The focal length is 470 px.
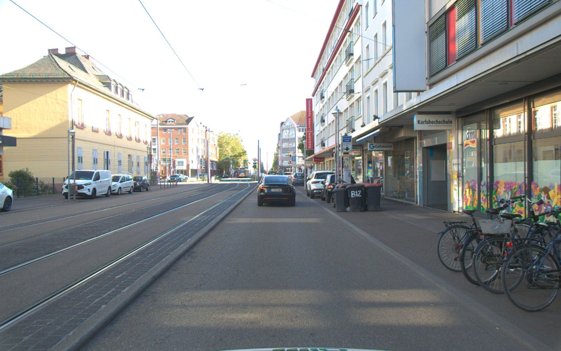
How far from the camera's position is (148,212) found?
17.9m

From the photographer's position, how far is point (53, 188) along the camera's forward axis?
38.4 metres

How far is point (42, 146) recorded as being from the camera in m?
38.6

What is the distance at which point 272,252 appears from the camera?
29.9 feet

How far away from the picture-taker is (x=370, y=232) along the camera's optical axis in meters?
12.3

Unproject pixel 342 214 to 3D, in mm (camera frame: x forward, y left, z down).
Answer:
(17605, -2159, 1475)

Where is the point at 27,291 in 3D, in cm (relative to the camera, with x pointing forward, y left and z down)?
(590, 323, 141)

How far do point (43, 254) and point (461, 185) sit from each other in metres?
13.0

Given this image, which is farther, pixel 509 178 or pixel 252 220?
pixel 252 220

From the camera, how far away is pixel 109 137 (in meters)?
47.7

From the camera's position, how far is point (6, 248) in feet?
31.4

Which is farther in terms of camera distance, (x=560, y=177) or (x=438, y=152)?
(x=438, y=152)

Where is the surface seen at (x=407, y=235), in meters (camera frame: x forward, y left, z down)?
(11.55, -3.00, 1.46)

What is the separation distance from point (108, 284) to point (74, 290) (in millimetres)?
453

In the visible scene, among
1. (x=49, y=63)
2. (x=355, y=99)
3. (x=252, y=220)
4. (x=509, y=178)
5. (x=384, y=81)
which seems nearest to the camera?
(x=509, y=178)

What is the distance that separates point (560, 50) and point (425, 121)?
7.91 metres

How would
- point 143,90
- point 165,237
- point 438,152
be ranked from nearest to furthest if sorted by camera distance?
point 165,237 → point 438,152 → point 143,90

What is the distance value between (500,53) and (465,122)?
656 cm

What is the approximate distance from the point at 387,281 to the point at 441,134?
12.5 meters

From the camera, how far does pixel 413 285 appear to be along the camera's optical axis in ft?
21.6

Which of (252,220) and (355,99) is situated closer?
(252,220)

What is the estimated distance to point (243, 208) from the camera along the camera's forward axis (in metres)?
20.8

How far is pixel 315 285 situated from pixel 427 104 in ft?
33.3
